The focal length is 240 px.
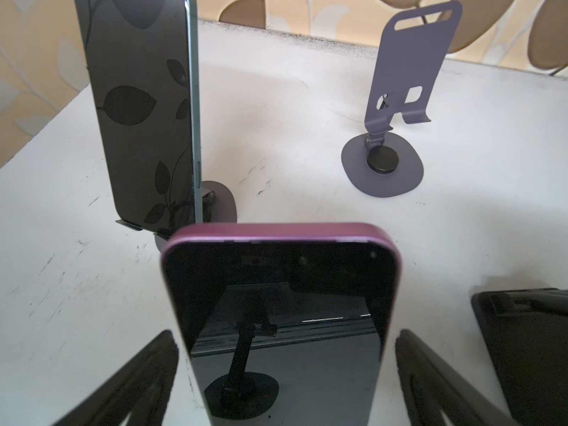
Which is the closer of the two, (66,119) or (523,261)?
(523,261)

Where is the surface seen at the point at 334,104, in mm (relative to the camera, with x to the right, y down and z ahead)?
(66, -131, 305)

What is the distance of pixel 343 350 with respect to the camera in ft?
0.280

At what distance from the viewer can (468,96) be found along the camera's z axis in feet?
0.972

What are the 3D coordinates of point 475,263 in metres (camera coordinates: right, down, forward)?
(0.169, 0.041, 0.209)

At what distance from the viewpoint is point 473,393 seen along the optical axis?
6.6cm

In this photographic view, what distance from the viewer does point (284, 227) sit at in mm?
68

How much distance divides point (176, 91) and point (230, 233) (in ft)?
0.347

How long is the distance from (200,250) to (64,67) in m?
0.509

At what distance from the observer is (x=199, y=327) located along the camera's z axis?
8.2 centimetres

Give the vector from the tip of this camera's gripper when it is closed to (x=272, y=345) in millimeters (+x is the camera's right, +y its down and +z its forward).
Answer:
(-4, -4, -10)

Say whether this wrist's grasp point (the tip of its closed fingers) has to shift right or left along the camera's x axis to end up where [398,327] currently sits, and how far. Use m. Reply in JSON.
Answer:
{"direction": "right", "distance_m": 0.091}

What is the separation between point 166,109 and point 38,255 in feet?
0.733

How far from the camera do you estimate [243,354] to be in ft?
0.290

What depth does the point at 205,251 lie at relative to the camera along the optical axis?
6.8 centimetres

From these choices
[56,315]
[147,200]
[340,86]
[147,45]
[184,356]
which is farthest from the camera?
[340,86]

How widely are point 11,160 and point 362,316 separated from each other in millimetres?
434

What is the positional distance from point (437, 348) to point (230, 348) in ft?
0.577

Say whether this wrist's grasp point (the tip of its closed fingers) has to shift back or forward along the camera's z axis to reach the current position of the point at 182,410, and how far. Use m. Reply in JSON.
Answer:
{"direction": "forward", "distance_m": 0.084}

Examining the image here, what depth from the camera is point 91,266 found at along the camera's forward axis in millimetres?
232

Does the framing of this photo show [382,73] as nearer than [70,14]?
Yes

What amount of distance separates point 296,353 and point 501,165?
0.967ft

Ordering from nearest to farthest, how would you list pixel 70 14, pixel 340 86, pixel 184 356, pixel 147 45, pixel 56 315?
pixel 147 45 < pixel 184 356 < pixel 56 315 < pixel 340 86 < pixel 70 14

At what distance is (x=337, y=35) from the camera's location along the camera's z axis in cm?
38.6

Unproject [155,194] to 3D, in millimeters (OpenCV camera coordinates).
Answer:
(-89, -12, 167)

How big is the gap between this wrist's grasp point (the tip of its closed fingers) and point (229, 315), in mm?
29
